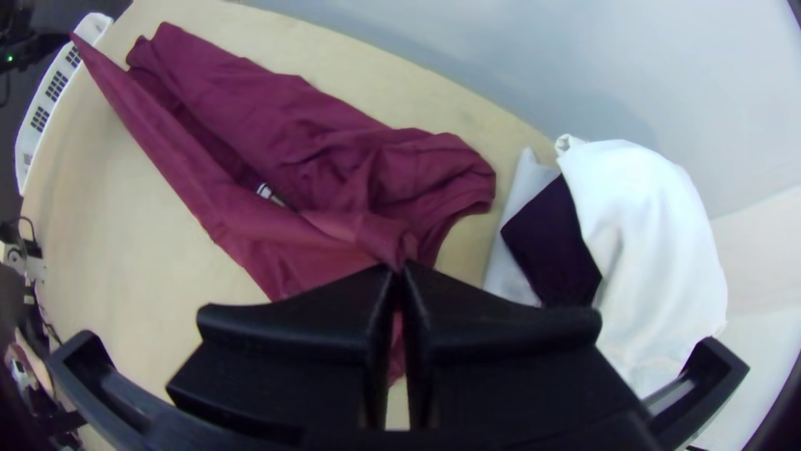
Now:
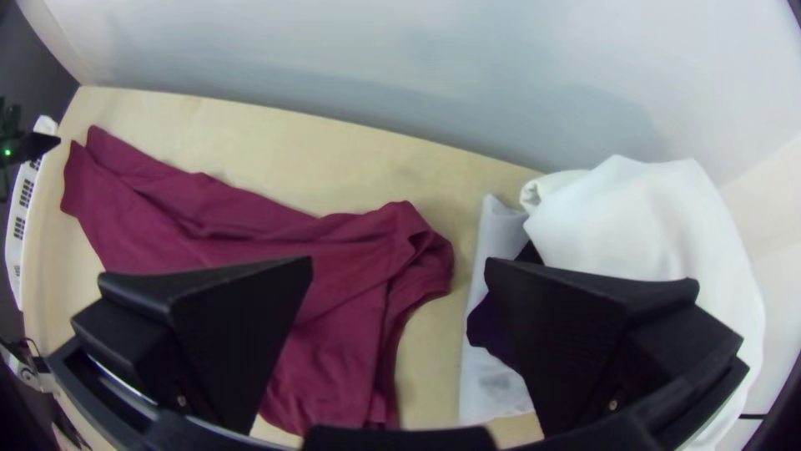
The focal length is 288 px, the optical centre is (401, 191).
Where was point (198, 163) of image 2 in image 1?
[287, 68]
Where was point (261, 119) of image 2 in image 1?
[355, 49]
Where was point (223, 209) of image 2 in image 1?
[313, 106]
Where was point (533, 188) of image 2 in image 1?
[565, 139]
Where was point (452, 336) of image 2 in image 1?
[483, 246]
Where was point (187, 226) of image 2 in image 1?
[273, 113]
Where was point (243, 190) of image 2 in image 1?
[332, 97]
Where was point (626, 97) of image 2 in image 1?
[640, 113]
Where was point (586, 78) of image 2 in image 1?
[611, 90]
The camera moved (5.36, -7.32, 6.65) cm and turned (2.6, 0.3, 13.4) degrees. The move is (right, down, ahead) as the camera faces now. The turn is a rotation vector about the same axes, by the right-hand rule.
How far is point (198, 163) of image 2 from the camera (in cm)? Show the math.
In image 1: (287, 68)
Lens distortion: too large to triangulate
Depth by eye ≈ 26.8 cm
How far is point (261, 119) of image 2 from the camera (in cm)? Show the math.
In image 1: (355, 49)
Lens distortion: too large to triangulate
Depth by eye ≈ 28.8 cm
